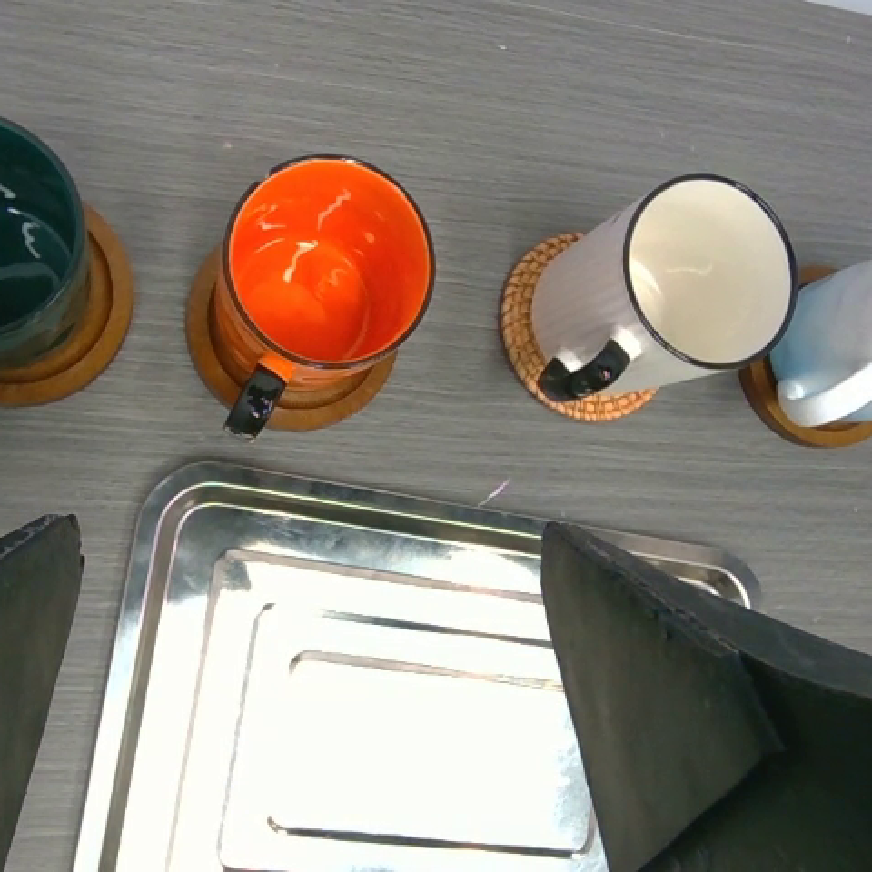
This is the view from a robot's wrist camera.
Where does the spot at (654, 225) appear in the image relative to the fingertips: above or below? Above.
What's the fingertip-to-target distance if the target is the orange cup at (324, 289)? 26.7 cm.
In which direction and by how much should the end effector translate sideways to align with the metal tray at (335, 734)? Right by 0.9 cm.
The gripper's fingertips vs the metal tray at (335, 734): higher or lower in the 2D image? Higher.
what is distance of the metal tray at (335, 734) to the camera 39.1 cm.
